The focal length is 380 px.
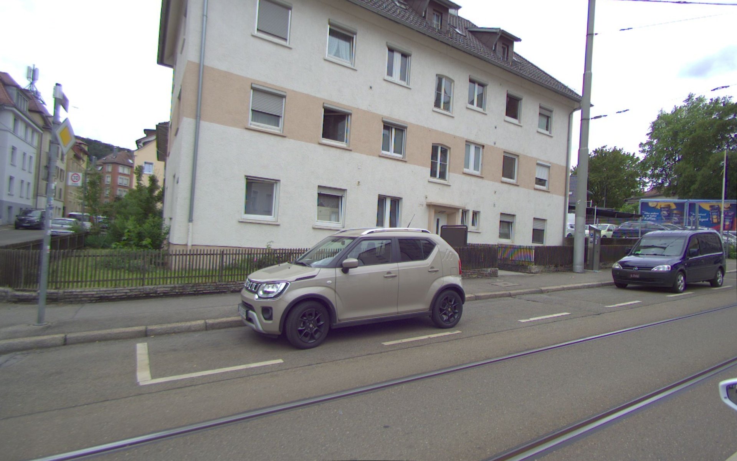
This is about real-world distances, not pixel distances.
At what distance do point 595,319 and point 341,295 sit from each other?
465cm

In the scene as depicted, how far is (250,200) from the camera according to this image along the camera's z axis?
12.8 metres

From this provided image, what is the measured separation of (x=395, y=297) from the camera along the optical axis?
568cm

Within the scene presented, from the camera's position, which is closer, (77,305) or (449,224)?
(77,305)

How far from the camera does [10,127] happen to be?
38794mm

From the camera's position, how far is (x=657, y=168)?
191ft

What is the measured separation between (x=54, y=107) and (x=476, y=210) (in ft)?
51.0

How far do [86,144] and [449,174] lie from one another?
85293 mm

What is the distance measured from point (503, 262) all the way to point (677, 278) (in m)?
5.30

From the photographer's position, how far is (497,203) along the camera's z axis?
18371 millimetres

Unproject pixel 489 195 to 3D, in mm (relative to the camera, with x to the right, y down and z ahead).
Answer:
(5686, -1718, 18085)

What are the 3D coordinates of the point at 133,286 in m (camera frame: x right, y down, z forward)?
(-4.55, 0.97, 7.22)

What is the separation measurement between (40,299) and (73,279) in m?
2.89

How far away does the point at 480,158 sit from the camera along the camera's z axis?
17726mm

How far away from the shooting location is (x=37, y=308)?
623cm

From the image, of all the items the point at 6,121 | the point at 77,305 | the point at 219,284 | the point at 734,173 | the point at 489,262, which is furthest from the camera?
the point at 6,121

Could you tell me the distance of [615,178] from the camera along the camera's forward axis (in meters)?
61.4

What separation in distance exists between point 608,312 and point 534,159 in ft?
46.1

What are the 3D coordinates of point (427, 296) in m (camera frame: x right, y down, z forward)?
(0.88, 0.95, 6.01)

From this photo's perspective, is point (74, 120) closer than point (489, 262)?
Yes

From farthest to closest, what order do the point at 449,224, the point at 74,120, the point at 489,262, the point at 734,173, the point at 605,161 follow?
the point at 605,161 → the point at 734,173 → the point at 449,224 → the point at 489,262 → the point at 74,120

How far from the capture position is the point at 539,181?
2241 cm

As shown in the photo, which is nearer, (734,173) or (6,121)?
(734,173)
